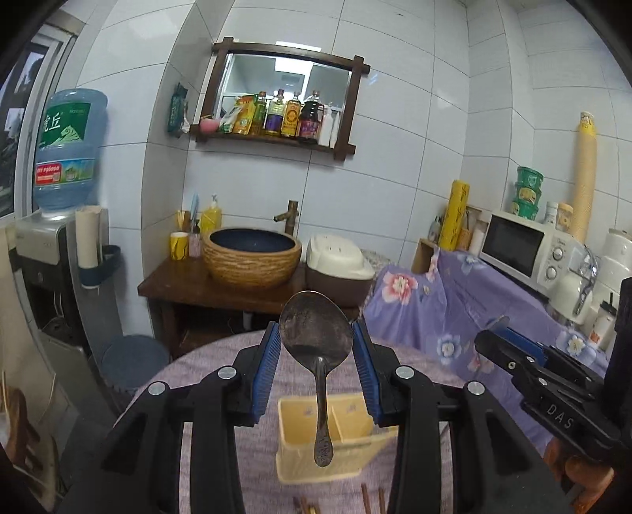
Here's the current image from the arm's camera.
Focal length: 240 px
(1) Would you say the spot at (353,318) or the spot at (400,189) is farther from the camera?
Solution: spot at (400,189)
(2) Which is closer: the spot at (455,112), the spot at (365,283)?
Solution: spot at (365,283)
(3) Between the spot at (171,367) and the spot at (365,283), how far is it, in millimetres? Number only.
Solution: 620
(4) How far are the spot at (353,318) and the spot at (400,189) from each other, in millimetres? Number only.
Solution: 762
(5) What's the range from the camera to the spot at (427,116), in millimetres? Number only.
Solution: 1058
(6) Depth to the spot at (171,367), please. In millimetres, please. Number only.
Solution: 415
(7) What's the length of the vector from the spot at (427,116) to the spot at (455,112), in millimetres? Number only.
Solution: 235
